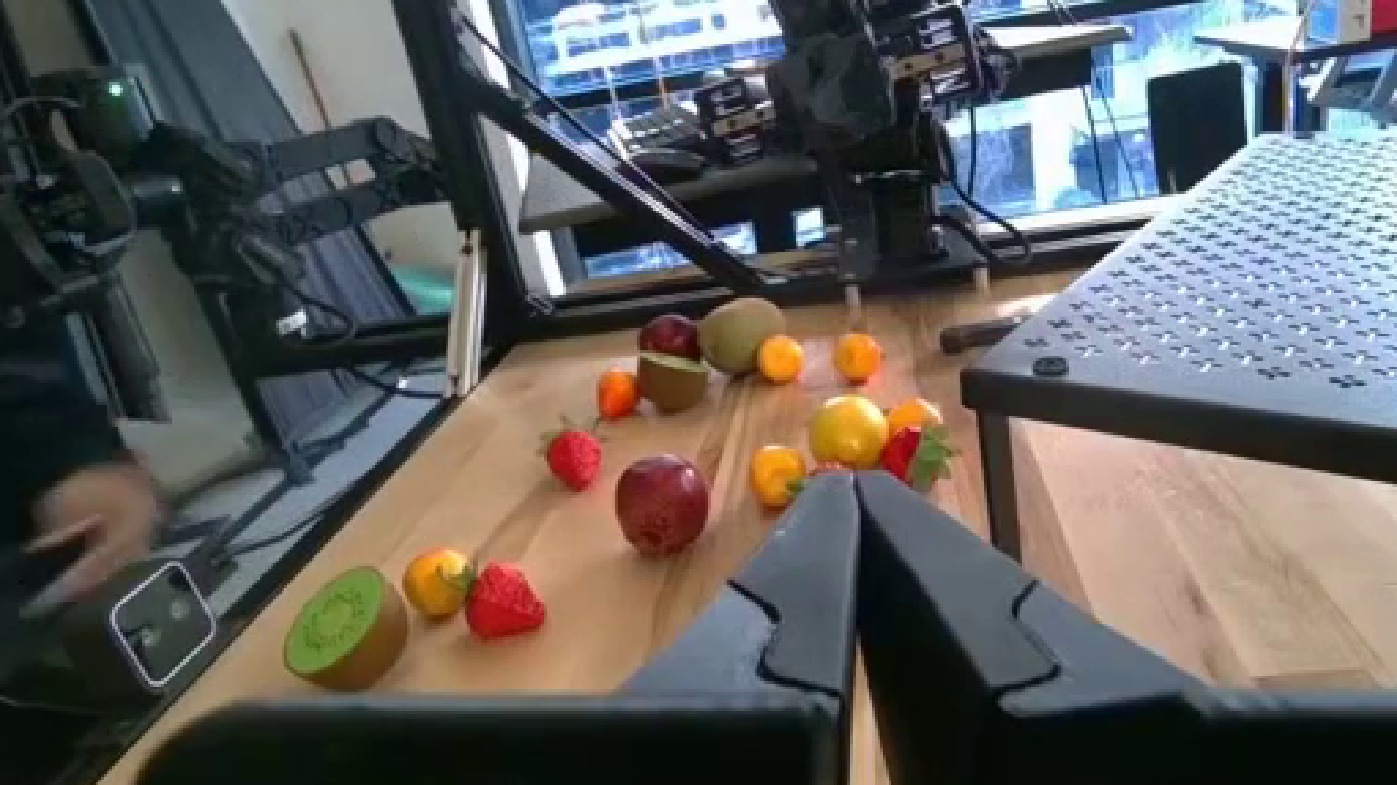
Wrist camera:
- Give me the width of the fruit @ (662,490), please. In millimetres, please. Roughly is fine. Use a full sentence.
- In reality, the fruit @ (662,490) is 44 mm wide.
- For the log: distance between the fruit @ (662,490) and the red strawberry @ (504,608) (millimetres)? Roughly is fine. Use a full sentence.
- Between the fruit @ (662,490) and the red strawberry @ (504,608), the distance is 88 mm.
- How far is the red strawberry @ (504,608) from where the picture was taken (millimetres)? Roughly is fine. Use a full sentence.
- From the lens, the red strawberry @ (504,608) is about 393 mm away.
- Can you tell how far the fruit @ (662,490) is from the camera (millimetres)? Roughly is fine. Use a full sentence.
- The camera is separated from the fruit @ (662,490) by 428 mm.
